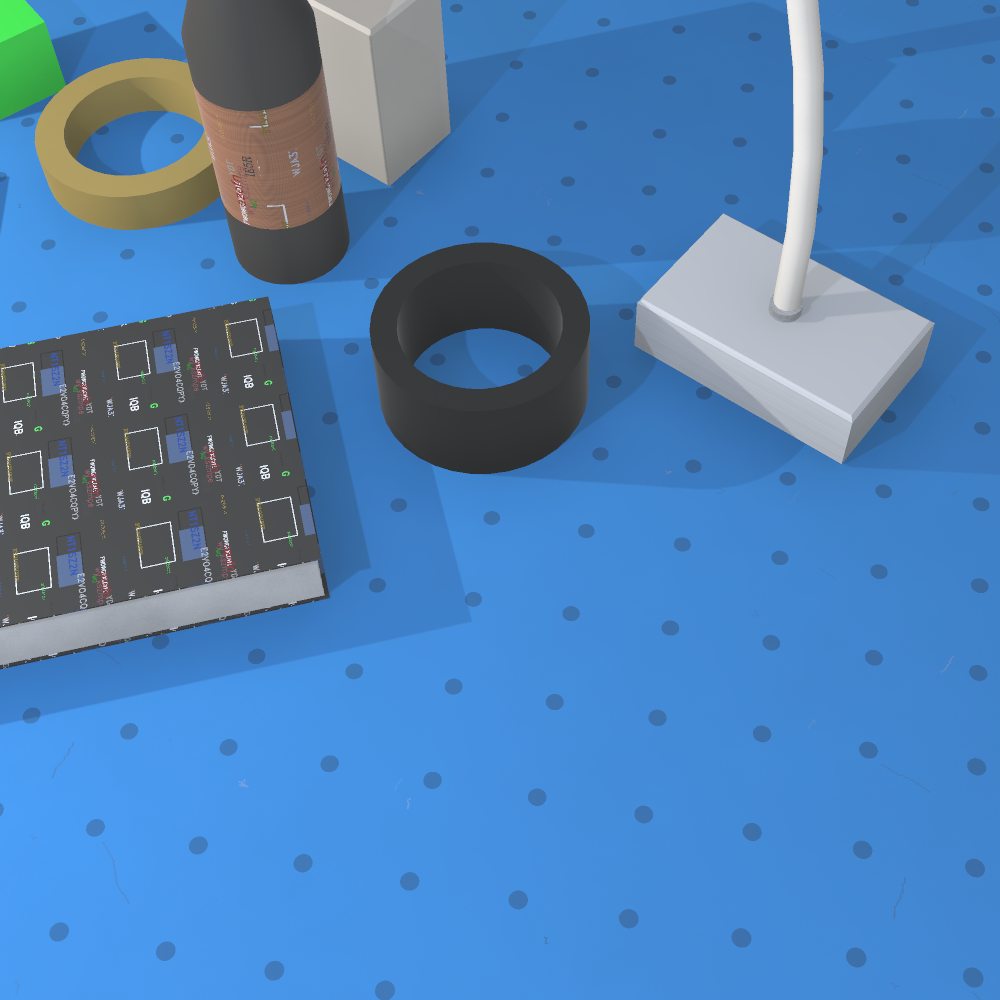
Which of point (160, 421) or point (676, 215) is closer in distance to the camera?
point (160, 421)

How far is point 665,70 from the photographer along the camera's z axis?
2.862 feet

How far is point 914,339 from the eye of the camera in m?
0.712

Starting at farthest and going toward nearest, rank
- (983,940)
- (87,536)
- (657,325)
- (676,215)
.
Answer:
(676,215) → (657,325) → (87,536) → (983,940)

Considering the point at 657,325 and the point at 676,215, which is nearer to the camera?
the point at 657,325

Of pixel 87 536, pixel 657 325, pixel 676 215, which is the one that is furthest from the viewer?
pixel 676 215

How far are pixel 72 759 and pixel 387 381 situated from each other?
0.212 meters

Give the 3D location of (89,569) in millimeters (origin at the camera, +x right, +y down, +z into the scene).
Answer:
(-174, 30, 659)

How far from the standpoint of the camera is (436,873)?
2.012 ft

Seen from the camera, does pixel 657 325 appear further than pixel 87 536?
Yes

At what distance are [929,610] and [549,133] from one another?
0.342 m

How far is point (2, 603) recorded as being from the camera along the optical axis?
25.61 inches

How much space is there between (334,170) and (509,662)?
262 mm

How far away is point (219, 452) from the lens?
2.267 ft

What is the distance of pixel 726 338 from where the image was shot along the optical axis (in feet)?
2.349

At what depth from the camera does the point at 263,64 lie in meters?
0.676

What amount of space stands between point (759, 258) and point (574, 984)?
1.151 ft

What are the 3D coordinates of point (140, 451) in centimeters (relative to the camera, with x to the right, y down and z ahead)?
(-16.1, -2.2, 69.3)

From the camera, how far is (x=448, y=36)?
89.4cm

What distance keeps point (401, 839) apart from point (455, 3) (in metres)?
0.516

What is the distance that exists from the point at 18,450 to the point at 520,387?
0.227 meters

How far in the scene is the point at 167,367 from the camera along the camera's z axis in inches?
28.32

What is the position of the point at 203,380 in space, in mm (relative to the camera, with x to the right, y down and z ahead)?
(-137, -55, 714)
